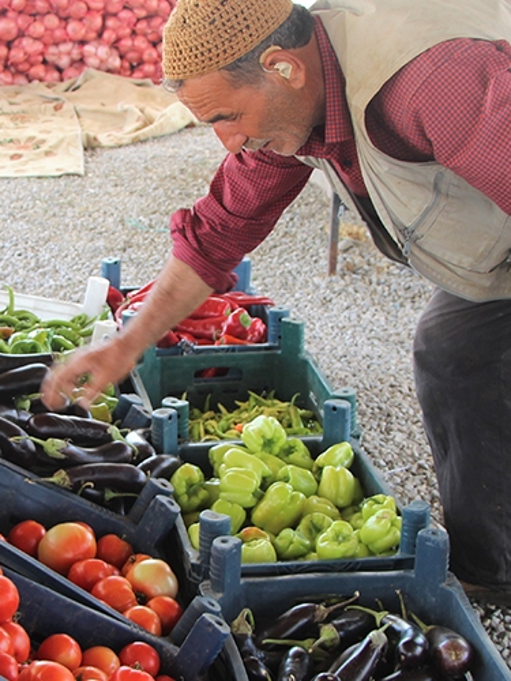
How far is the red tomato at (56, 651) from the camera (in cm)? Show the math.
Edges: (36, 652), (82, 652)
Actual size ≈ 7.7 cm
Size in the image = 82 − 36 = 46 px
Focal length ≈ 1130 px
Depth = focal length × actual size / size in the image = 1130 × 7.7 / 46 = 189.2 cm
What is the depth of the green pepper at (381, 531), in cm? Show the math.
Edges: (357, 531), (401, 531)
Actual size ≈ 9.3 cm
Size in the image = 401 − 357 = 44 px
Depth = focal length × actual size / size in the image = 1130 × 9.3 / 44 = 238.8 cm
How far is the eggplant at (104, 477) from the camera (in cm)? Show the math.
Edges: (53, 474), (147, 480)
Actual size ≈ 20.2 cm
Size in the image = √((147 − 53)² + (480 − 474)²) = 94 px
Depth = focal length × actual size / size in the image = 1130 × 20.2 / 94 = 242.8 cm
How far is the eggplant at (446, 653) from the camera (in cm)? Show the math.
Edges: (450, 629), (450, 680)
Actual size ≈ 9.5 cm
Size in the image = 680 − 629 = 51 px
Depth = focal length × actual size / size in the image = 1130 × 9.5 / 51 = 210.5 cm
